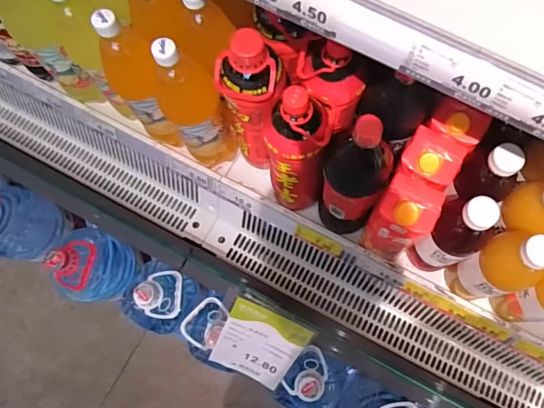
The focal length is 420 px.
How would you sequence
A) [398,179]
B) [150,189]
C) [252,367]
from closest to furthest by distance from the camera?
1. [398,179]
2. [252,367]
3. [150,189]

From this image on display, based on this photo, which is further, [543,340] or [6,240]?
[6,240]

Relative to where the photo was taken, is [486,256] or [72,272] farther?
[72,272]

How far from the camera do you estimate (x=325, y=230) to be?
73.3 cm

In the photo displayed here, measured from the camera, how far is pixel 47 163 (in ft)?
2.824

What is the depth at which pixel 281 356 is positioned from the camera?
0.735 metres

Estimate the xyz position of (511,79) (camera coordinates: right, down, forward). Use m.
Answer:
(0.210, -0.108, 0.355)

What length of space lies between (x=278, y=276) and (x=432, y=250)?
0.315 meters

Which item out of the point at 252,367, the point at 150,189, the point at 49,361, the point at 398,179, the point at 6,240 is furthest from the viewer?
the point at 49,361

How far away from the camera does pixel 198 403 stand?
105.2cm

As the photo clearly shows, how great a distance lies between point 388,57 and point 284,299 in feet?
1.747

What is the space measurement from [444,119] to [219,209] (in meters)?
0.456

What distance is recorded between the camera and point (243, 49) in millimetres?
503

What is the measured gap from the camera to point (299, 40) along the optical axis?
550mm

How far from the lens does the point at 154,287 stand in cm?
82.3

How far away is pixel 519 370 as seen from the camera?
0.748m

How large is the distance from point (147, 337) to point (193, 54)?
762 mm

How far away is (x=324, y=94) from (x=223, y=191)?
0.292 metres

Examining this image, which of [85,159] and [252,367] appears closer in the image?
[252,367]

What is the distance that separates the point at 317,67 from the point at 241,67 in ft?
0.316

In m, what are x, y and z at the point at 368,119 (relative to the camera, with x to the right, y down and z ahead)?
(0.106, -0.091, 0.454)

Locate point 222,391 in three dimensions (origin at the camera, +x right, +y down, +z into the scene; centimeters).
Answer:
(-11.8, 46.4, 104.2)

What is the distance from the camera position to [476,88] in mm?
374
